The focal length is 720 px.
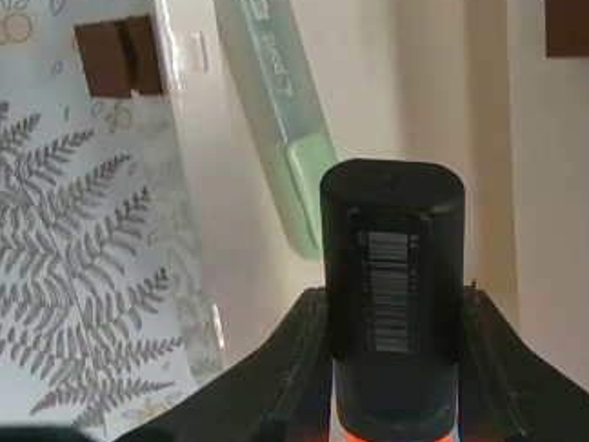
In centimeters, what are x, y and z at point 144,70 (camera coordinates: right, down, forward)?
(-3.7, -3.8, 18.5)

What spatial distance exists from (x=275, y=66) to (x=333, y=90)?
30 millimetres

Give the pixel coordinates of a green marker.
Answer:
[269,42]

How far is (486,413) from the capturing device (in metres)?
0.084

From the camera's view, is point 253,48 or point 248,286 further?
point 253,48

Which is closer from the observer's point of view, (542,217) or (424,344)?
(424,344)

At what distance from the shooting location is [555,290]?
20.0 cm

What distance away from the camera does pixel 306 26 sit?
0.810 feet

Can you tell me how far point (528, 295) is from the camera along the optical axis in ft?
0.699

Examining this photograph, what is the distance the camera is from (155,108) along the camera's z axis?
0.639 feet

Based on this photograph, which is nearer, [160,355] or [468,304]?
[468,304]

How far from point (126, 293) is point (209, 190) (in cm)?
16.7

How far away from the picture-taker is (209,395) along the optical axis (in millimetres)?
93

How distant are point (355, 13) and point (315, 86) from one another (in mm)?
32

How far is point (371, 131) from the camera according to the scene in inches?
10.40

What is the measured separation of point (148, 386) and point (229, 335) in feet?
0.558

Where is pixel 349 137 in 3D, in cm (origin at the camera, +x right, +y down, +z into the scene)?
(2.1, -3.1, 26.2)

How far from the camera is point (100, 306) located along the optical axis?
13.11 inches
